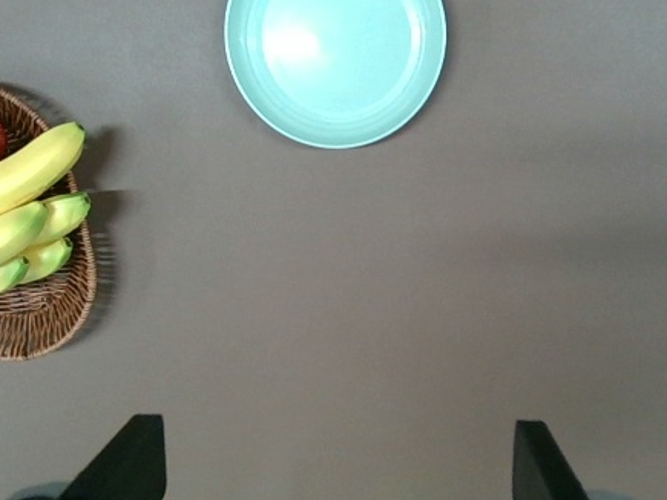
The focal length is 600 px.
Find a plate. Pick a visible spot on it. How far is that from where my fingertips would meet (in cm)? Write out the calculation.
Where the fingertips would meet: pixel (340, 453), depth ~ 16.4 cm
Plate: pixel (336, 26), depth ~ 54.6 cm
Forward = object depth - fingertip depth = 54.6 - 16.4 = 38.2 cm
Right of the fingertips ~ -2.7 cm
Down from the fingertips ~ -24.8 cm
Distance = sqrt(forward**2 + right**2 + down**2) = sqrt(38.2**2 + (-2.7)**2 + (-24.8)**2) = 45.6 cm
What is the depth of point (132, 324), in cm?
62.3
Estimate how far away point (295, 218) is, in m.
0.594
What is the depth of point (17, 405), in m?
0.647
